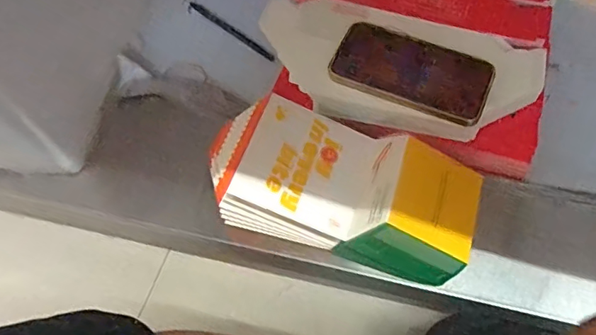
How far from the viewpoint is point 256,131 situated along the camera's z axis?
1.501 feet

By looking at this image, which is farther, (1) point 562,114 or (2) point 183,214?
(2) point 183,214

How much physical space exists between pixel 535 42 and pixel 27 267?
792 mm

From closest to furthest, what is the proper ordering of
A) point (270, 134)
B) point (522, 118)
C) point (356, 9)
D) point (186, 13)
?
1. point (270, 134)
2. point (522, 118)
3. point (356, 9)
4. point (186, 13)

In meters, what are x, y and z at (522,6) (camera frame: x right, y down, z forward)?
(0.256, -0.184, 0.536)

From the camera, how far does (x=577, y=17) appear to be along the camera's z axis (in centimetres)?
58.9

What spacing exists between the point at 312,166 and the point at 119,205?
0.336m

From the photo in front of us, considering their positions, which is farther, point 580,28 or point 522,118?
point 580,28

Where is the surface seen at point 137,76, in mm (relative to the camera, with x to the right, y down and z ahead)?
(-187, -110, 645)

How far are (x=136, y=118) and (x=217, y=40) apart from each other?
0.146 metres

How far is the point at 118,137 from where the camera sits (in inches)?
26.28

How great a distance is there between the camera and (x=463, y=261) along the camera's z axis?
433 millimetres

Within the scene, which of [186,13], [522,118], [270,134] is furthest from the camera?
[186,13]

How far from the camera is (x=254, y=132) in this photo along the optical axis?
0.457m

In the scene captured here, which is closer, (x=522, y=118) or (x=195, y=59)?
(x=522, y=118)

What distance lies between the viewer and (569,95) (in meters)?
0.563

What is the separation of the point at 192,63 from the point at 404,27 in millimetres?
289

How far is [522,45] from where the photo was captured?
504 mm

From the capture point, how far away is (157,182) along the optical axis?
70.4 centimetres

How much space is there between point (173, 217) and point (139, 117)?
0.141 metres

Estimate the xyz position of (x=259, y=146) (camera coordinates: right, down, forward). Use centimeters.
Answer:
(-3.1, -1.9, 45.3)

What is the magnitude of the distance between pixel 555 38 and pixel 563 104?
88mm

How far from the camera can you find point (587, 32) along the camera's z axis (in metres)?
0.589
